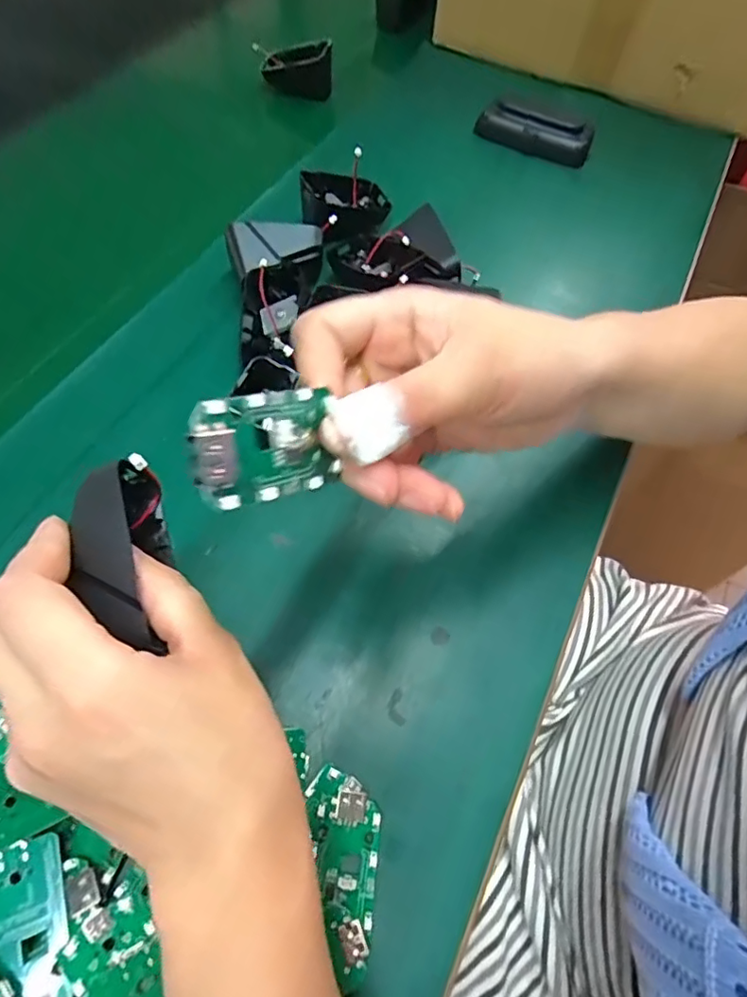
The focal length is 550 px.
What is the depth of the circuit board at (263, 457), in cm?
15.9
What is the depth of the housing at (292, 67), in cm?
55.2
